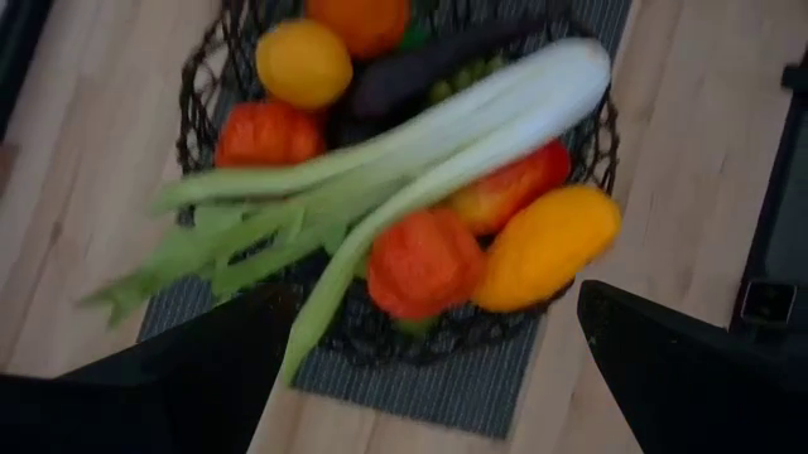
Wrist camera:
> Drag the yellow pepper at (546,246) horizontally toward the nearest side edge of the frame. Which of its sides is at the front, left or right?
right
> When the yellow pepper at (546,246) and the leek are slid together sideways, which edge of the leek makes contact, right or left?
right
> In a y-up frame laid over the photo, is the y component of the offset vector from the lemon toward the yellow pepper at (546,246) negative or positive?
negative
